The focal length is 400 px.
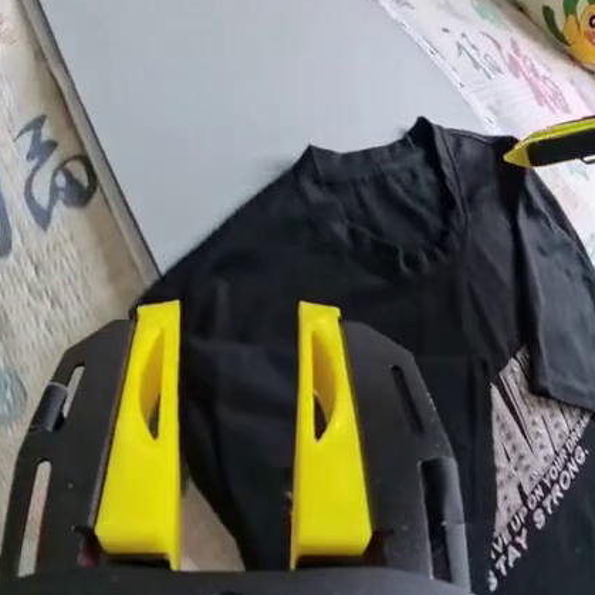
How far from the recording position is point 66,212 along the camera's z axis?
26.7cm

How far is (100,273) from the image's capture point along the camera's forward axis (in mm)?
264

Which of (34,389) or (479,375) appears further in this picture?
(479,375)

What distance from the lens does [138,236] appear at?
0.267 metres

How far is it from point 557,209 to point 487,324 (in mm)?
250

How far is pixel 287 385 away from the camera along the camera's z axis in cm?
25.9

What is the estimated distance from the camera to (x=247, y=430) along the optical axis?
243mm

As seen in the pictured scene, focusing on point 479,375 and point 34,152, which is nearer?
point 34,152

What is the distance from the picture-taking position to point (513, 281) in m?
0.400

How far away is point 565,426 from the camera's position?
1.211 ft

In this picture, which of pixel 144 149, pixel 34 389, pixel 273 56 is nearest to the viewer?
pixel 34 389

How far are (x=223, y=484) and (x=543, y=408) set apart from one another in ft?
1.065

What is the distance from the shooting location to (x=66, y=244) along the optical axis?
26.1 cm

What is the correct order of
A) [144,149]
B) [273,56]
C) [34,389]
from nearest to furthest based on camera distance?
[34,389] < [144,149] < [273,56]

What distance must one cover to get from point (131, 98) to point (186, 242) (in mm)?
146

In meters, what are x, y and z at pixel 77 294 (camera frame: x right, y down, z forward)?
(-0.155, -0.002, 0.254)

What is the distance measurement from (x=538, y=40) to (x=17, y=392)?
136.5 cm

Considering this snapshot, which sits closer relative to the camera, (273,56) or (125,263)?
(125,263)

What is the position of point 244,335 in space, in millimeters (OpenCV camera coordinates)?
(-34, 25, 261)

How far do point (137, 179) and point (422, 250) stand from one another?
250mm

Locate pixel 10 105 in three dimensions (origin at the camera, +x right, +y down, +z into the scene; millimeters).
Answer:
(-251, -176, 272)

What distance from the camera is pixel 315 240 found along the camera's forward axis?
31.0cm

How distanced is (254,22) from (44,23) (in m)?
0.233
